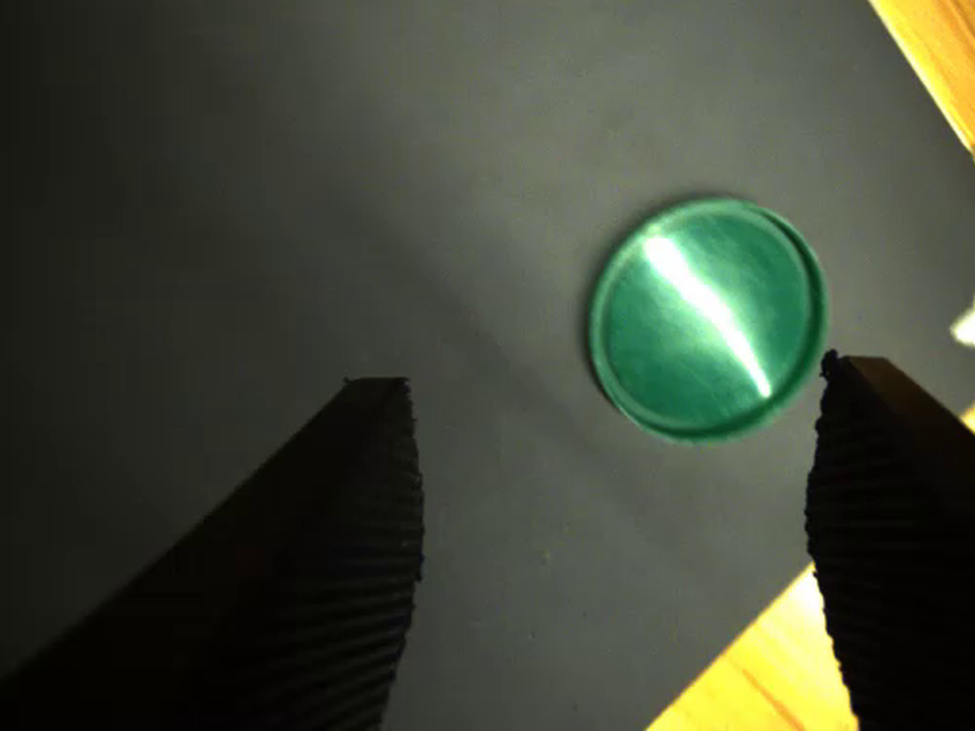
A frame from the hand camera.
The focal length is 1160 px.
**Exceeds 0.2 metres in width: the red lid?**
Not in frame.

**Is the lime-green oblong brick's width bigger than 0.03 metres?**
Not in the image.

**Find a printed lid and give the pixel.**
Not found.

